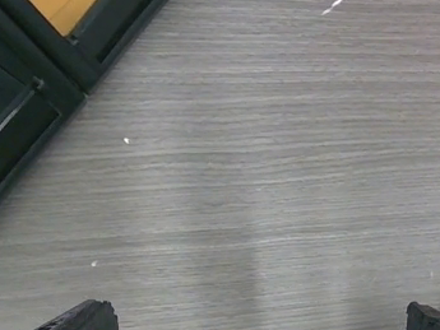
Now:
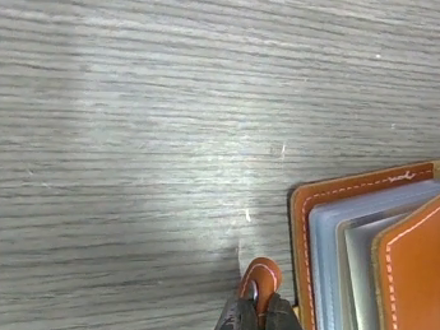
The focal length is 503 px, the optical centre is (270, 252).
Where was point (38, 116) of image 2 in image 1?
[333, 272]
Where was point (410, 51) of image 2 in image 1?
out of view
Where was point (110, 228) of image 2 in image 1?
[360, 315]
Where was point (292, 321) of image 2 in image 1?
on the gripper
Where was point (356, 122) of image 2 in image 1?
out of view
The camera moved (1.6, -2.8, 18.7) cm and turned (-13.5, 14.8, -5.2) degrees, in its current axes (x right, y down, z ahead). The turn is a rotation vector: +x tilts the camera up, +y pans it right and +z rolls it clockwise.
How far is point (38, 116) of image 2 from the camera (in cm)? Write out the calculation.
Same point in image 1: (333, 272)
Lens distortion: small
Corrected for the turn = (333, 272) rotated by (13.5, -14.8, 5.2) degrees = (205, 151)
Parallax in x = 205 - 38 = 167 px
Pixels from centre = 205 - 270 = -65 px
Depth = (focal length × move right - pixels from centre × move ahead) / parallax = (503 × 1.6 - (-65) × 18.7) / 167 = (804.8 - (-1215.5)) / 167 = 2020.3 / 167 = 12.1 cm
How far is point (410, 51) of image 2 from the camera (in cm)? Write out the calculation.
Same point in image 1: out of view, so can't triangulate
Estimated depth ≈ 16.6 cm
